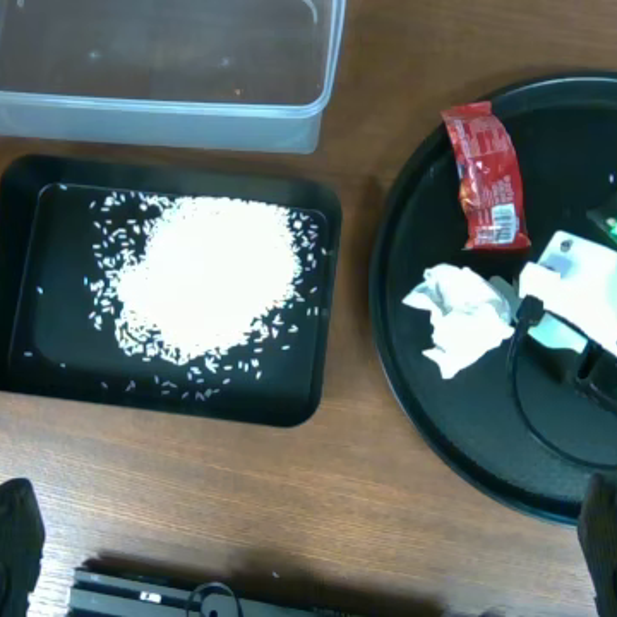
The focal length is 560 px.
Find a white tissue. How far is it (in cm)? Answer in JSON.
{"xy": [472, 311], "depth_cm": 42.7}
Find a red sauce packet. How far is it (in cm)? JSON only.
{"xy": [491, 194], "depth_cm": 43.2}
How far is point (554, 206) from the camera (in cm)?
45.7
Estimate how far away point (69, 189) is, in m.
0.470
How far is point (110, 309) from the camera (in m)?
0.455
